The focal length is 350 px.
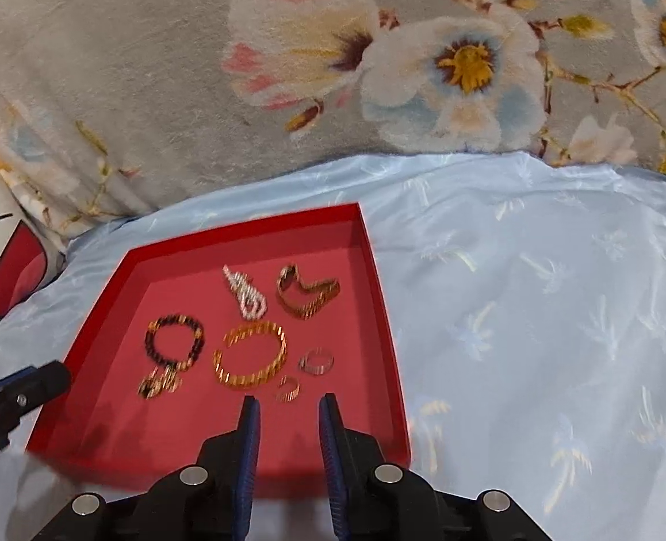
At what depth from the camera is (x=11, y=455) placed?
0.19 metres

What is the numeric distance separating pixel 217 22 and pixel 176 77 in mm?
87

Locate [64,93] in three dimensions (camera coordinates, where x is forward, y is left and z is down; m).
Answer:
(0.331, 0.339, -0.255)

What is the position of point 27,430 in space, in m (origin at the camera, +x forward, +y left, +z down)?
(0.212, 0.278, 0.138)

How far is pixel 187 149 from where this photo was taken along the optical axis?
0.42 metres

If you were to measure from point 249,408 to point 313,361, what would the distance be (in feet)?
0.47

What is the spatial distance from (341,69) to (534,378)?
343 millimetres

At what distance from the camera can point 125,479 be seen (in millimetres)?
152

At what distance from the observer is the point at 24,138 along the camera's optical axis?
370 mm

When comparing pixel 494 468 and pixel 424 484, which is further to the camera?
pixel 494 468

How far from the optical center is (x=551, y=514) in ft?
0.44

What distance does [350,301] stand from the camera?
0.29 m

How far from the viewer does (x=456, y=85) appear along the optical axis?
347 mm

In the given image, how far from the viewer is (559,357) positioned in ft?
0.68

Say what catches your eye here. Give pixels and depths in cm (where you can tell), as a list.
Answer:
- red tray (384, 336)
- black charm (159, 382): 24.6 cm
- small gold hoop earring (287, 388)

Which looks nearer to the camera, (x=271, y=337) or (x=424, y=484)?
(x=424, y=484)

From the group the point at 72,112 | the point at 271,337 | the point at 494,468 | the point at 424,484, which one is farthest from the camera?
the point at 72,112

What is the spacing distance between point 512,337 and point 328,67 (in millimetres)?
318
